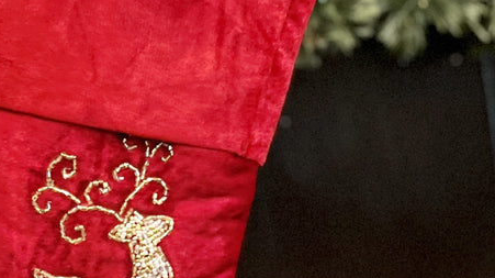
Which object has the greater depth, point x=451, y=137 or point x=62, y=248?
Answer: It would be point x=451, y=137.
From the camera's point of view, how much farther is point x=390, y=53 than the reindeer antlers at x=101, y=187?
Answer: Point x=390, y=53 is 237mm farther back.
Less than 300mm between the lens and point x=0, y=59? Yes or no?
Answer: No.
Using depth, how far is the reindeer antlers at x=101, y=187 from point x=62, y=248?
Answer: Approximately 38mm.
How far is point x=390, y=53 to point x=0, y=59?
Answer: Around 362mm, point to point.
